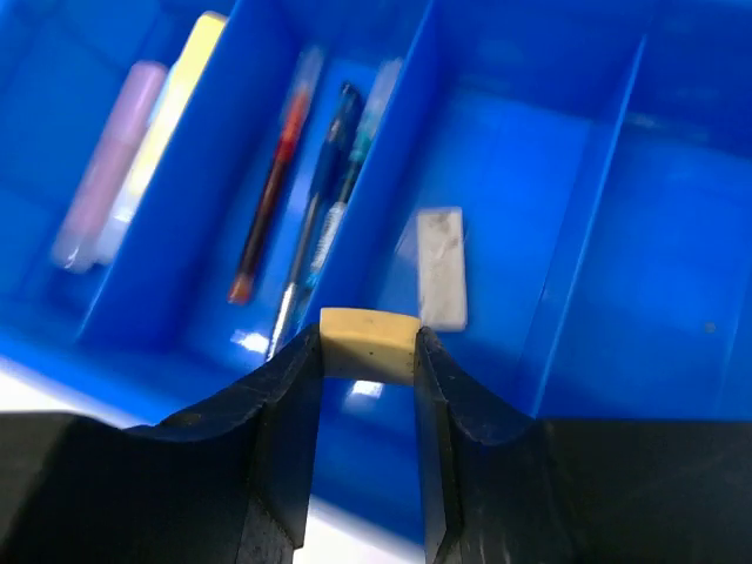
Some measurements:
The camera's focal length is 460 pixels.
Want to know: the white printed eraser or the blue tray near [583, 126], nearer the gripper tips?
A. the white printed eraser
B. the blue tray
A.
